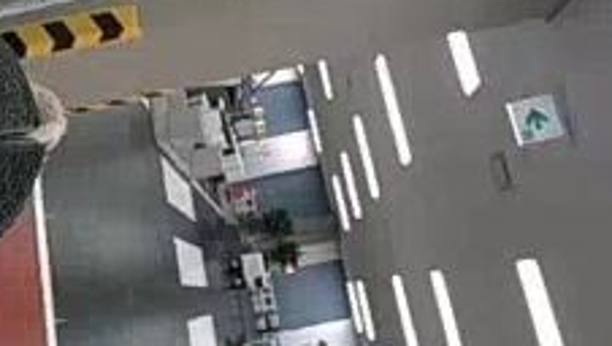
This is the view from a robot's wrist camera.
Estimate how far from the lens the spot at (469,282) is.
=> 5.45 m
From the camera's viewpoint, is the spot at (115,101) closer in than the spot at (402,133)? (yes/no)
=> yes
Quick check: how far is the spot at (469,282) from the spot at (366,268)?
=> 4.92 m
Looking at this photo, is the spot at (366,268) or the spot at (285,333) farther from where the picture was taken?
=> the spot at (285,333)
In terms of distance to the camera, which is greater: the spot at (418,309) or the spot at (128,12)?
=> the spot at (418,309)
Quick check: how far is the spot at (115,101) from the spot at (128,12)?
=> 0.81 m
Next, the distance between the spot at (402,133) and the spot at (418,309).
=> 2.54 m
